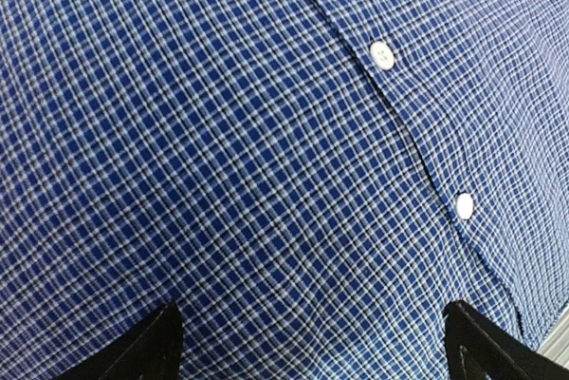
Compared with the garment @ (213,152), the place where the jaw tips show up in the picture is lower.
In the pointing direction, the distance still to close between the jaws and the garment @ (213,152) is 0.039 m.
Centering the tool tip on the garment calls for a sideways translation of 0.035 m left.
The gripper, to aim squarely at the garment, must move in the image up.
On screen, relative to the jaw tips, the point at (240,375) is lower.
